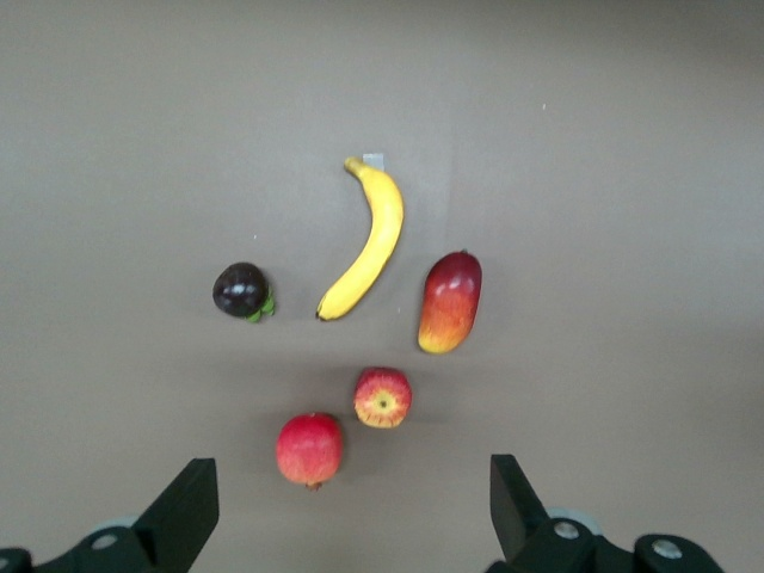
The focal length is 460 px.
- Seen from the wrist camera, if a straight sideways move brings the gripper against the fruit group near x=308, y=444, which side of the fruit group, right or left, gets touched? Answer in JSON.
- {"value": "right"}
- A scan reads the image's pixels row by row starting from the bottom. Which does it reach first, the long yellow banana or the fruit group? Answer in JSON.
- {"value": "the fruit group"}
